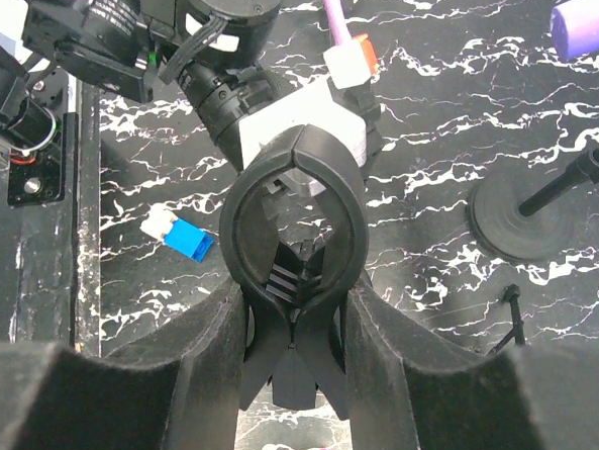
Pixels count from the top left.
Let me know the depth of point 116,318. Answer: 17.8 inches
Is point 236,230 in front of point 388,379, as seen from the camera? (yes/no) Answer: no
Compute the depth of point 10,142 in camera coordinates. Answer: 18.8 inches
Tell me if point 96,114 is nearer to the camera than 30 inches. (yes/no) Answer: yes
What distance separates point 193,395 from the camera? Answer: 2.5 inches
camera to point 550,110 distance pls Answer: 19.4 inches
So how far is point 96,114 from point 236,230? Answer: 20.0 inches
